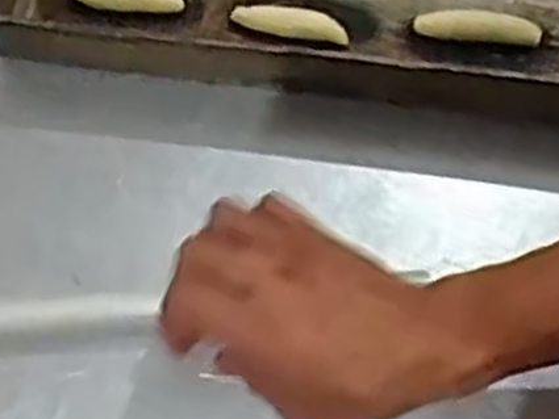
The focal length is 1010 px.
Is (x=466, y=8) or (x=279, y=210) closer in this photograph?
(x=279, y=210)

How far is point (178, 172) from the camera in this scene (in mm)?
601

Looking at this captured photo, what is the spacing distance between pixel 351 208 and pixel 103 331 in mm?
161

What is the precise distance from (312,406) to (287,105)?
8.22 inches

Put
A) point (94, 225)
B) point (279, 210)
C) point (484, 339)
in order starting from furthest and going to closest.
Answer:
1. point (94, 225)
2. point (279, 210)
3. point (484, 339)

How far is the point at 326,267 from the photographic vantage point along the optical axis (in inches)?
19.64

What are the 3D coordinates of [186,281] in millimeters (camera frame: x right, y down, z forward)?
(-47, 36, 506)

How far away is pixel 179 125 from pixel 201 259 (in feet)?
0.473

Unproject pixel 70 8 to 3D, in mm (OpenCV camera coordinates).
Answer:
(-135, -130, 640)

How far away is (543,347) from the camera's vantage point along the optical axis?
0.469m

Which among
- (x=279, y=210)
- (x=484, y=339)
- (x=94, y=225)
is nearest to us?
(x=484, y=339)

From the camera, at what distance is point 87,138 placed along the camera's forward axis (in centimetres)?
61.9

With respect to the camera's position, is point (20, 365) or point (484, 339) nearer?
point (484, 339)

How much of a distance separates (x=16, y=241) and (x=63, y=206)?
35mm

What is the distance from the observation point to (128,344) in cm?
56.3

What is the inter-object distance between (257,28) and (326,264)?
0.664 ft

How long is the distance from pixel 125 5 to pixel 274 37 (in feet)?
0.321

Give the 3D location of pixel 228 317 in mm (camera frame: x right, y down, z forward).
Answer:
(-25, 53, 497)

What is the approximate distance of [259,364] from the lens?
0.501 metres

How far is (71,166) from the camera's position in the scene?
61.2 cm

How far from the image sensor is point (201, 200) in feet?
1.935

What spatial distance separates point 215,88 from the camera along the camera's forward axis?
62.9cm

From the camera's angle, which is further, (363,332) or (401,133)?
(401,133)
